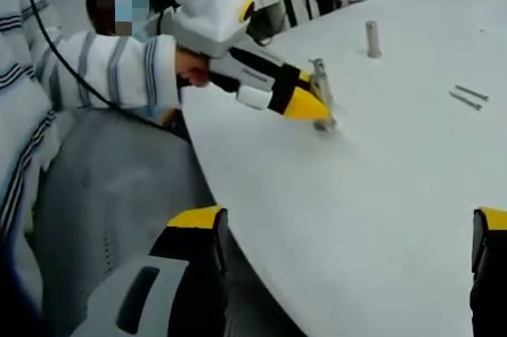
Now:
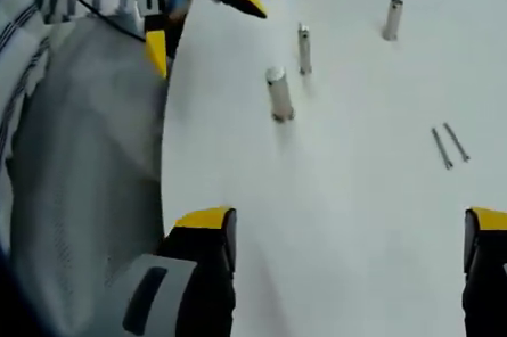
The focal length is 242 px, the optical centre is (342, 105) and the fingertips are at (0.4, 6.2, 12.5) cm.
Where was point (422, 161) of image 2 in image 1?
[458, 113]
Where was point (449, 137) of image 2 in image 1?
[465, 92]
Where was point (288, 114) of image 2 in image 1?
[330, 124]
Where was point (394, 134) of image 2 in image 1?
[426, 106]
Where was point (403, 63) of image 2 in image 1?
[398, 65]
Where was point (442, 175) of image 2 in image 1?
[477, 116]
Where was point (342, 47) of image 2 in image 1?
[344, 73]
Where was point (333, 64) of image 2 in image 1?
[345, 86]
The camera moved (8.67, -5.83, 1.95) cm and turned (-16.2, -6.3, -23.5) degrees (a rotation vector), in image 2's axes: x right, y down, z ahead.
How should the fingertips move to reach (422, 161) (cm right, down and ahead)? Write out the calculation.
Same point in image 1: (458, 113)
Lens distortion: too large to triangulate
Depth by eye ≈ 23.5 cm
Right of the camera ≈ 8.3 cm
Down from the camera ≈ 5.8 cm
From the fingertips = (right, down, depth) − fingertips = (8.3, 5.8, 23.5) − (0.4, 6.2, 12.5) = (7.9, -0.4, 11.0) cm
Between the fingers? no
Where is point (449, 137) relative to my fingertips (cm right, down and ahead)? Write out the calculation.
Same point in image 1: (465, 92)
Lens distortion: too large to triangulate
Depth by eye ≈ 25.5 cm
Right of the camera ≈ 12.2 cm
Down from the camera ≈ 3.6 cm
From the fingertips = (right, down, depth) − fingertips = (12.2, 3.6, 25.5) − (0.4, 6.2, 12.5) = (11.8, -2.6, 13.0) cm
Between the fingers? no
